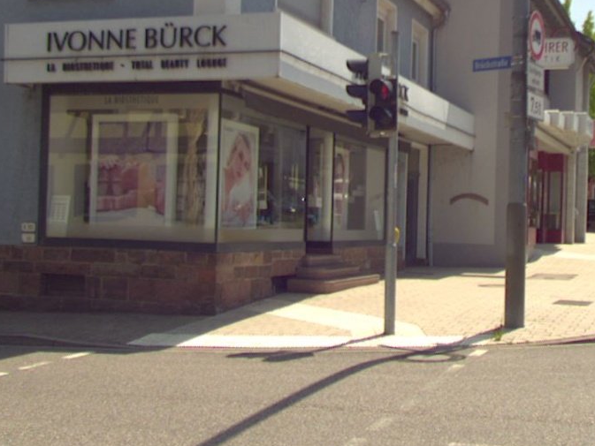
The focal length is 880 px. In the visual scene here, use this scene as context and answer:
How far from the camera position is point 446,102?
59.9 feet

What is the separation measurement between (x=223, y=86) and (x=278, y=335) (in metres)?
3.48

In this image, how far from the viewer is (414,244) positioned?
2061 centimetres

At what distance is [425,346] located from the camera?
385 inches

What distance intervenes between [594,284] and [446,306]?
4832mm

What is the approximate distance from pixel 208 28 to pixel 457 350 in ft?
16.5

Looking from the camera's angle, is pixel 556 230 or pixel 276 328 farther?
pixel 556 230

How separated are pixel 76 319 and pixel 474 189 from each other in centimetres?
1126

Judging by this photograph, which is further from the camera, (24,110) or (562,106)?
(562,106)

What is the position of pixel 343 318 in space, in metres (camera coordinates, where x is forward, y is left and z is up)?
(11.54, -0.61, -1.21)

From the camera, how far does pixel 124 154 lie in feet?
42.2

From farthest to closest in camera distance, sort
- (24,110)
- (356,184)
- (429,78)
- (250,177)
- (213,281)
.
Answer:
(429,78) → (356,184) → (250,177) → (24,110) → (213,281)

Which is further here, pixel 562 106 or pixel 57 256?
pixel 562 106

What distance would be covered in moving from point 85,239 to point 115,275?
0.72 meters

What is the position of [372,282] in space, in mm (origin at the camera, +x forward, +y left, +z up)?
(15271, -1308, -996)

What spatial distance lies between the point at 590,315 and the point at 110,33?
7284 mm

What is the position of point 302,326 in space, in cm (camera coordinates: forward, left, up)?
(1095, -7, -125)

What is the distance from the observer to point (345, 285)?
14043 millimetres

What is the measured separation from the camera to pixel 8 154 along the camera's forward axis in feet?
42.0

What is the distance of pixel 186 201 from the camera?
1271cm

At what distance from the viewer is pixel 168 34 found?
448 inches

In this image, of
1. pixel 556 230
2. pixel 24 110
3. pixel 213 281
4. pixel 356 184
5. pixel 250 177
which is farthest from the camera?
pixel 556 230

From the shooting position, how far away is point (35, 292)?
41.4 feet
